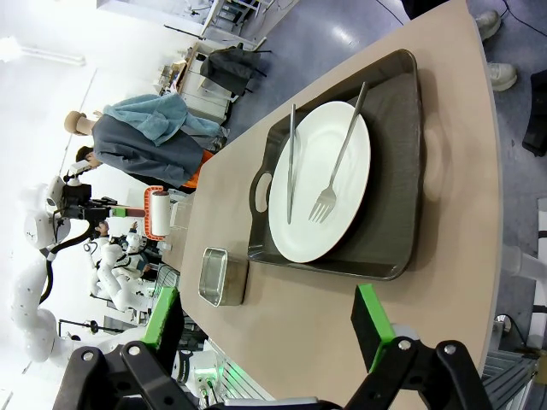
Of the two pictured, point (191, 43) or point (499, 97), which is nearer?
point (499, 97)

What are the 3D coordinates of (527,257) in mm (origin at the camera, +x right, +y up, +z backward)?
(730, -136, -675)

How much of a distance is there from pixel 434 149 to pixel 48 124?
5.02 metres

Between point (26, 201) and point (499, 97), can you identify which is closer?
point (26, 201)

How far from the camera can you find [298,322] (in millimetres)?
463

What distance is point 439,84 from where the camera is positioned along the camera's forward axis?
316 millimetres

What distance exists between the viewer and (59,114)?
147.83 inches

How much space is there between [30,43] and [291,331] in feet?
18.82

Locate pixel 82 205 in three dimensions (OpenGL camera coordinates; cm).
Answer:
(-47.7, 1.3, -67.2)

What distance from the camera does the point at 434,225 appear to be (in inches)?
11.62

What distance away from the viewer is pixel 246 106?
12.146 feet

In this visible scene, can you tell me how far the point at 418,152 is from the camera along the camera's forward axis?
1.019ft

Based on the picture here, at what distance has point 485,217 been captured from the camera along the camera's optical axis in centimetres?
24.2

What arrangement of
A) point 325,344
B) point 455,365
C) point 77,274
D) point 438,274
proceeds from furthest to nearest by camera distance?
point 77,274 → point 325,344 → point 438,274 → point 455,365

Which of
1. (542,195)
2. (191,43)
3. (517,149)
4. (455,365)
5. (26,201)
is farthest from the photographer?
(191,43)

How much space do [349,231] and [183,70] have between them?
171.56 inches

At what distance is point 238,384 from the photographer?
2.922 feet

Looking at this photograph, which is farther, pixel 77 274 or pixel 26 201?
pixel 77 274

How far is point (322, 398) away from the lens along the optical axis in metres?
0.37

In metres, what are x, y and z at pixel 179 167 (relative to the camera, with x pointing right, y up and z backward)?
(-0.645, 0.292, -2.047)

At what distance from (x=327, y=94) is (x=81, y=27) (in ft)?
16.06

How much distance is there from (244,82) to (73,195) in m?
3.04

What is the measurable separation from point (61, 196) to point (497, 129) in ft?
2.78
